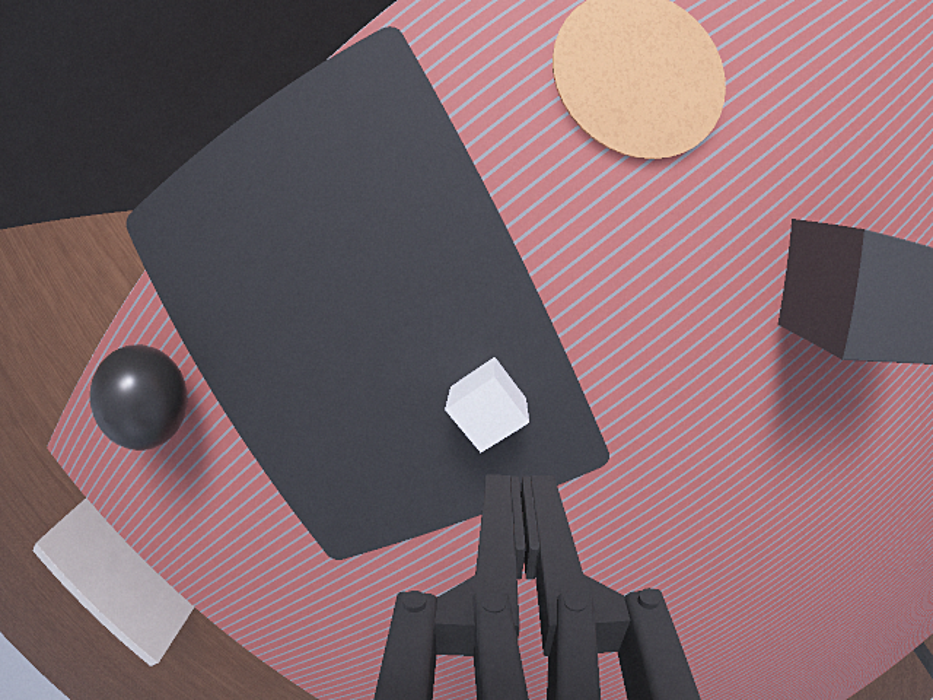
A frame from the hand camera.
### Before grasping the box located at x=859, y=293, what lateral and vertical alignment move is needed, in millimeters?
177 to the right and 48 up

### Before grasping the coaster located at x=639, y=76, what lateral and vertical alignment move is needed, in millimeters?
73 to the right and 148 up

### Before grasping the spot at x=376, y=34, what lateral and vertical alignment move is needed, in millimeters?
70 to the left and 172 up

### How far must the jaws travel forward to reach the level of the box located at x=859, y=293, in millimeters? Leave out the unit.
75

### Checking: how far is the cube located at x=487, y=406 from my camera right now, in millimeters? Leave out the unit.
245

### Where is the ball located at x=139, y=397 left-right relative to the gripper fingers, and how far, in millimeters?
211 to the left

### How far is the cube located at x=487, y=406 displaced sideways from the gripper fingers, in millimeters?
8 to the left

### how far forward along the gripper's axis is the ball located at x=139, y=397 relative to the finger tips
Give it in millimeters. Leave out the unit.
93

